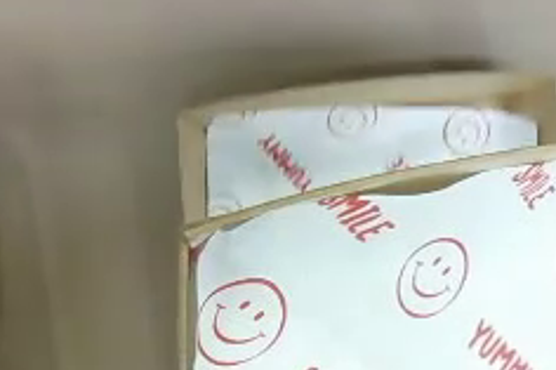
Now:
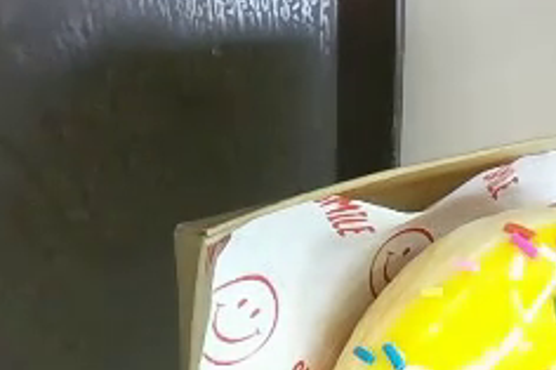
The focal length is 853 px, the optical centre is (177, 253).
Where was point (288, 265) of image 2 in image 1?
moved
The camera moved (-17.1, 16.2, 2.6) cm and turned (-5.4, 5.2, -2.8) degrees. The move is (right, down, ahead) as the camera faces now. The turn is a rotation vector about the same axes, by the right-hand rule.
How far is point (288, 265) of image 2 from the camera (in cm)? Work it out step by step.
Same point in image 1: it moved, so can't triangulate
Depth by eye ≈ 15.2 cm
